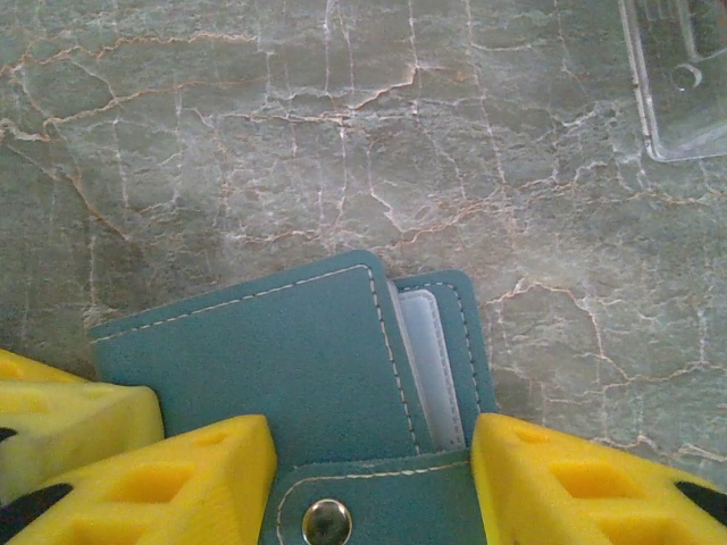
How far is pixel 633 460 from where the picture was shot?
2.78 inches

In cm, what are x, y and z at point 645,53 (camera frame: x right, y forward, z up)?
(6.8, 10.8, 5.3)

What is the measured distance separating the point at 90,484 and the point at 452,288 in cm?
7.6

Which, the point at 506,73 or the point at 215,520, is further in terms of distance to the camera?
the point at 506,73

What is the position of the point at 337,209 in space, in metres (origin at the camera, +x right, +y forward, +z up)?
(-0.007, 0.108, 0.014)

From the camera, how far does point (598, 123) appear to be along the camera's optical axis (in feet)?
0.354

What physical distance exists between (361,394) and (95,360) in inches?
2.38

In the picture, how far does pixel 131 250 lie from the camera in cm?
10.9

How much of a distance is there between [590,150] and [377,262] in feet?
0.198

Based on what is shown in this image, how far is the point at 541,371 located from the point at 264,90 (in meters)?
0.096

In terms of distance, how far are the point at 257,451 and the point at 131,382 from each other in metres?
0.034

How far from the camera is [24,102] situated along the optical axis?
0.374ft

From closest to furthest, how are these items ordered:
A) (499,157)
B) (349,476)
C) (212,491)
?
(212,491)
(349,476)
(499,157)

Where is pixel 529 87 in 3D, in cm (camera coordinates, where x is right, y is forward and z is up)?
(4.0, 10.9, 4.5)

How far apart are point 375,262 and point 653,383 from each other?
0.232 ft

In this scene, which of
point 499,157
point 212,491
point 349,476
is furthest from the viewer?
point 499,157

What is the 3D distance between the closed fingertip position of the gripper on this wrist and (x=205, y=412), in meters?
0.036

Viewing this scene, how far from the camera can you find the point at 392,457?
9.1 cm

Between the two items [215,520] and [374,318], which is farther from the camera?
[374,318]

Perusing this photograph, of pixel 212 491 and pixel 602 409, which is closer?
pixel 212 491

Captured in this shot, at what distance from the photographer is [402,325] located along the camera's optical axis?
97 millimetres

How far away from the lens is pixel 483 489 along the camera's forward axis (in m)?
0.087

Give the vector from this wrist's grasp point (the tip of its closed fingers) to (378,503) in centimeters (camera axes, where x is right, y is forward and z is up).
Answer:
(0.2, -0.7, -1.1)

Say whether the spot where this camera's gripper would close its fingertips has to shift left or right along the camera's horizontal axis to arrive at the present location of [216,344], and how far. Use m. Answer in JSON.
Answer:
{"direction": "left", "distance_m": 0.033}

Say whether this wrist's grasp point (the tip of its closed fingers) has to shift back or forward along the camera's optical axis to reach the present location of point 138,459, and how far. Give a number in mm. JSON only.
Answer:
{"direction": "back", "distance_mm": 21}

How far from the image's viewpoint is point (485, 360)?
10.2cm

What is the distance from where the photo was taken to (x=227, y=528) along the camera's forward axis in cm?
7.1
